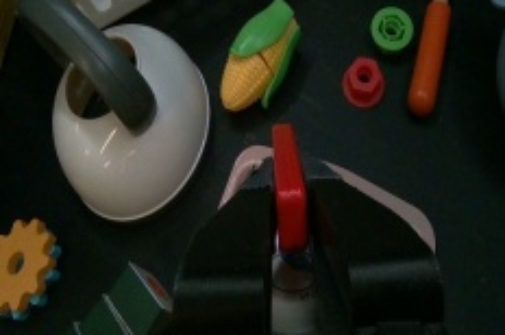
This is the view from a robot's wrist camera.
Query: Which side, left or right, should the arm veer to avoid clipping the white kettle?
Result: right
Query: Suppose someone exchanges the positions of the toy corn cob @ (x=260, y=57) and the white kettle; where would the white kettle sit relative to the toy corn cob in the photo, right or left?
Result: right
